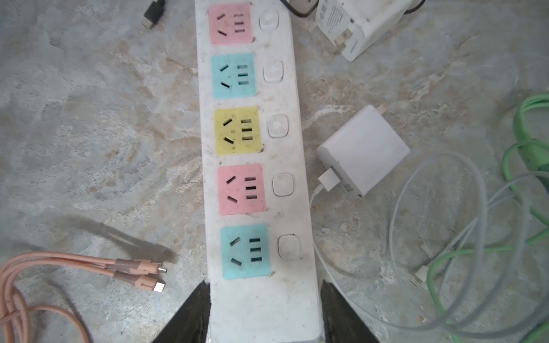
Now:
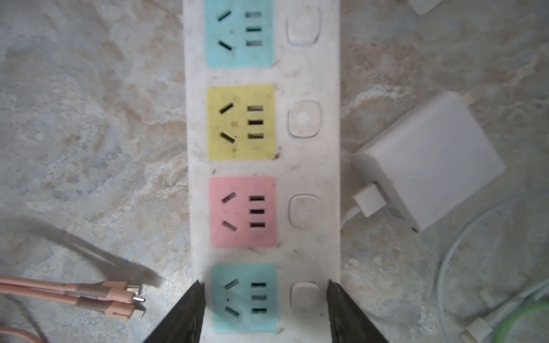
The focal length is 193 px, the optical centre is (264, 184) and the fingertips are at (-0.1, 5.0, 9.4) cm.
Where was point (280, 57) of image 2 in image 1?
[260, 89]
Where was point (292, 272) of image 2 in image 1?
[278, 228]
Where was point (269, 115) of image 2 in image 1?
[255, 124]
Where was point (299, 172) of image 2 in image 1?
[277, 159]
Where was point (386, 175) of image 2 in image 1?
[334, 158]
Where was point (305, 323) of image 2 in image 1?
[290, 265]
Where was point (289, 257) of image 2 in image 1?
[275, 218]
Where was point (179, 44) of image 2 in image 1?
[192, 86]
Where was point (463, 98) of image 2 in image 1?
[379, 108]
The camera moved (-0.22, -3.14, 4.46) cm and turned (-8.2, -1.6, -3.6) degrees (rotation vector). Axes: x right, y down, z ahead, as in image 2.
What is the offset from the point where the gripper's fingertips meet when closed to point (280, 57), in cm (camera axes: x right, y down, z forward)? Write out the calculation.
Match in image 1: (260, 89)
Lens distortion: small
Corrected for the turn = (260, 89) rotated by (8.2, 1.6, 3.6) degrees = (273, 52)
Parallax in x = 273 - 280 = -7 px, too small to triangulate
Depth by eye ≈ 9.5 cm
Right of the camera ≈ 0.8 cm
Down from the camera ≈ -5.9 cm
Offset = (right, down, depth) - fingertips = (0.8, -5.9, 9.5) - (-0.1, 5.0, 9.4) = (0.9, -10.9, 0.1) cm
Between the fingers? no
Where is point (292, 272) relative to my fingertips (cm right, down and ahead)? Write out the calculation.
Match in image 1: (278, 228)
Lens distortion: small
Corrected for the turn = (278, 228) rotated by (8.2, 1.6, 3.6) degrees = (281, 201)
Parallax in y = 201 - 272 = -71 px
Pixels from centre = 201 - 184 = 17 px
Depth = (focal length × move down - pixels from centre × move ahead) / parallax = (193 × (-3.14) - 17 × 4.46) / (-71) = (-606.02 - 75.82) / (-71) = -681.84 / (-71) = 9.6 cm
Right of the camera ≈ 1.4 cm
Down from the camera ≈ 4.1 cm
Offset = (right, down, depth) - fingertips = (1.4, 4.1, 9.6) - (-0.1, 5.0, 9.4) = (1.5, -0.9, 0.2) cm
Between the fingers? maybe
